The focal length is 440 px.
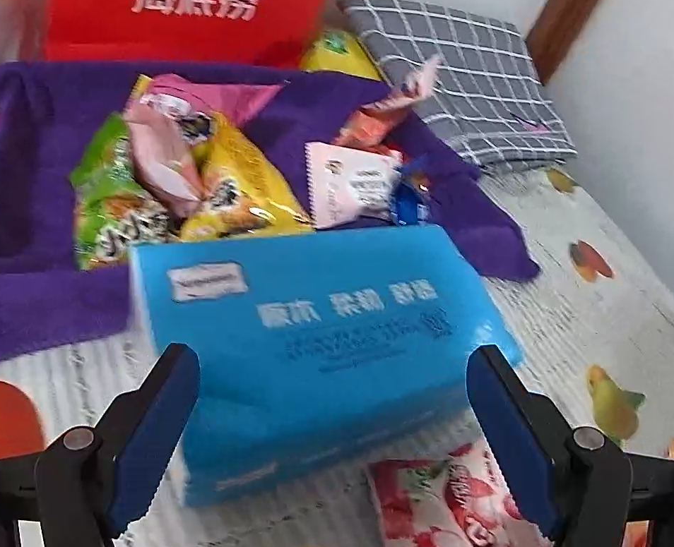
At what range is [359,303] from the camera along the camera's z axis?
0.166m

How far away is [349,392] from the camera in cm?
14.1

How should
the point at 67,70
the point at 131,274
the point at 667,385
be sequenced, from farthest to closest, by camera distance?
1. the point at 667,385
2. the point at 67,70
3. the point at 131,274

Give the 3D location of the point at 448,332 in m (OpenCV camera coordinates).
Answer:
(0.046, 0.024, 0.173)

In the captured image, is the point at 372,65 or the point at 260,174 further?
the point at 372,65

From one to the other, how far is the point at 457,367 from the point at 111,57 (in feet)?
1.020

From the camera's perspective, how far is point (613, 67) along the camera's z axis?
1.739 ft

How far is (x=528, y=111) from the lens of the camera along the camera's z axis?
0.525 metres

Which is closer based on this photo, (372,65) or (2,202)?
(2,202)

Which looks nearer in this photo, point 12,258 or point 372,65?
point 12,258

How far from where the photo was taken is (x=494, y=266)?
0.301 meters

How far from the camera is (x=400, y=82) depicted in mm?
380

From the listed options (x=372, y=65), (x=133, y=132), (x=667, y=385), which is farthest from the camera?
(x=372, y=65)

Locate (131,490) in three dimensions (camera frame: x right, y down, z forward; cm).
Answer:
(-3.9, 4.2, 6.9)

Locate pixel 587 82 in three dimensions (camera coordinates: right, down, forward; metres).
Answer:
(0.415, -0.304, 0.577)

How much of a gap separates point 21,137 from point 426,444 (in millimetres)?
292

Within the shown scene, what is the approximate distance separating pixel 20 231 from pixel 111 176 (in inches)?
2.56

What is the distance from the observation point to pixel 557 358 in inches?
10.89

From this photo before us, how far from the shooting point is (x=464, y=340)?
0.571 ft

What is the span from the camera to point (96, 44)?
0.831 ft

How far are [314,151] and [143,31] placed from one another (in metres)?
0.166

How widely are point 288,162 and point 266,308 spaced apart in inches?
7.25

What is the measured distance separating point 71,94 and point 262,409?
0.272 meters
